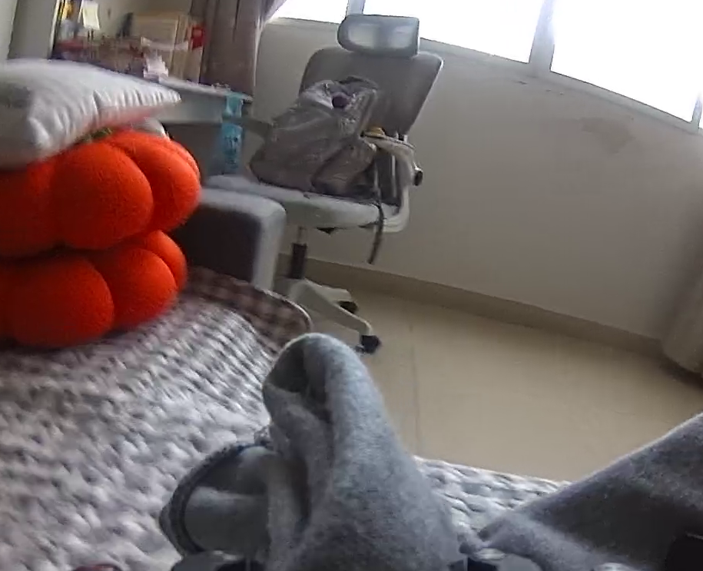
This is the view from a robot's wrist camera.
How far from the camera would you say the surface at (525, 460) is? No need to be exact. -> 54 in
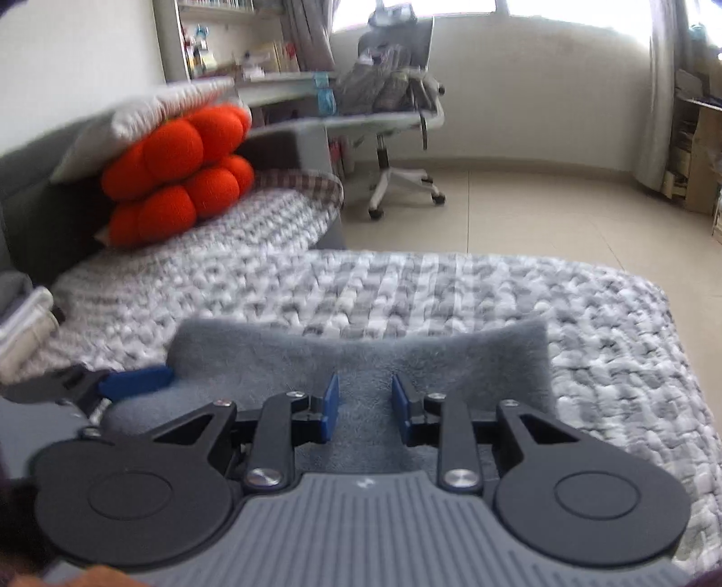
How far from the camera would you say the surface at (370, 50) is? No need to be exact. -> 54 in
